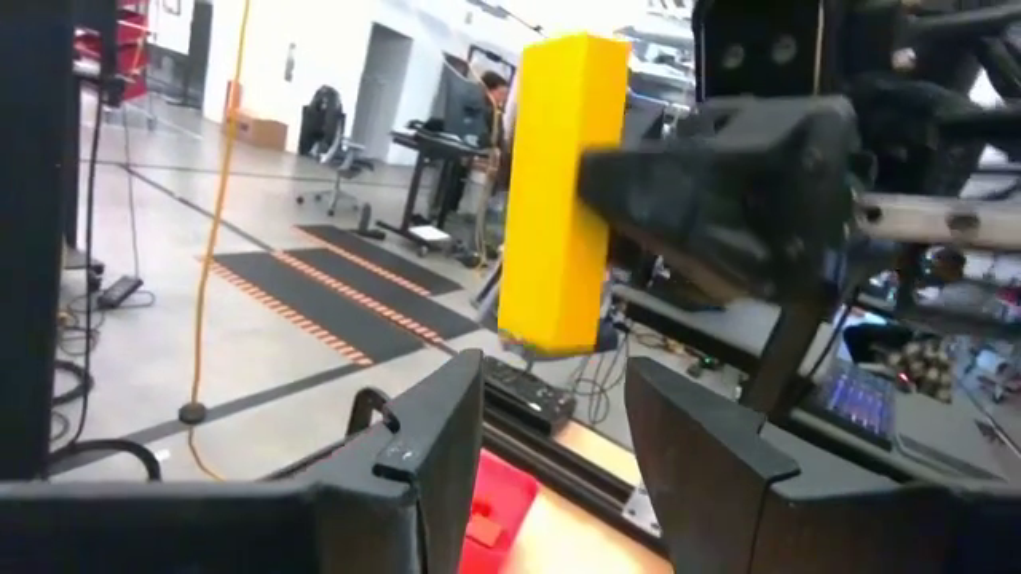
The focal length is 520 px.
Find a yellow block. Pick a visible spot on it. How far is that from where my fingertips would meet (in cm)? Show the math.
Where the fingertips would meet: at (562, 382), depth ≈ 11.0 cm
Yellow block: at (571, 90), depth ≈ 12.0 cm
Forward = object depth - fingertip depth = 12.0 - 11.0 = 1.0 cm
Right of the fingertips ≈ 0.3 cm
Down from the fingertips ≈ -6.6 cm
Distance = √(forward² + right² + down²) = √(1.0² + 0.3² + (-6.6)²) = 6.7 cm
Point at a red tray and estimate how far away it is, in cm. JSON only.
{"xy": [504, 487], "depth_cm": 56.2}
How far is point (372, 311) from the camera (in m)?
2.91
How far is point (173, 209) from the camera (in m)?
3.61
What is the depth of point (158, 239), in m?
3.06
